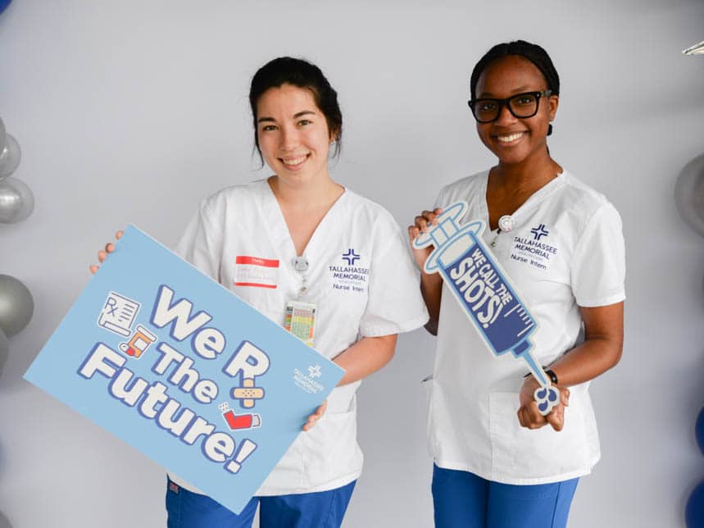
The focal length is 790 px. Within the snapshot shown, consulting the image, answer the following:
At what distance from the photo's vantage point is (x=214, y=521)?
5.90 feet

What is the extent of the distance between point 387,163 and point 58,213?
42.6 inches

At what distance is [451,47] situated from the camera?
2.51m

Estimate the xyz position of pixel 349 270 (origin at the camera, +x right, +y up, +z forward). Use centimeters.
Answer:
(-1, -1, 184)

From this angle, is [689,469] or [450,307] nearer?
[450,307]

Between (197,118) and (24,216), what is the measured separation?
2.01 feet

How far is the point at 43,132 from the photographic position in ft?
8.46

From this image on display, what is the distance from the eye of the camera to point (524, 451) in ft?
5.83

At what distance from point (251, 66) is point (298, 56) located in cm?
16

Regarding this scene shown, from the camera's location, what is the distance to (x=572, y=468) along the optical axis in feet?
5.88

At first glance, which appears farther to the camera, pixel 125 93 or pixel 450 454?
pixel 125 93

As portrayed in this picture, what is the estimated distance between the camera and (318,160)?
5.88 ft

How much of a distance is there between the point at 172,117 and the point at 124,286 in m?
1.06

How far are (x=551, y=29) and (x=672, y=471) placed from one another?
4.93 ft

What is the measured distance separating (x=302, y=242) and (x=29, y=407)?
4.45 feet

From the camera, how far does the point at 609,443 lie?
8.52 ft

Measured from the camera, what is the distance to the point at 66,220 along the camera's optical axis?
261cm

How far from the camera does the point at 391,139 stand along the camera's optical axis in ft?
8.33

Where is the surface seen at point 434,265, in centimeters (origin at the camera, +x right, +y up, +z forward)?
(18, 0, 176)

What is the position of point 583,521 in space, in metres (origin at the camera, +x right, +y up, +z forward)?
(0.78, -0.87, 2.64)

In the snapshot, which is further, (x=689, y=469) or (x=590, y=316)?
(x=689, y=469)
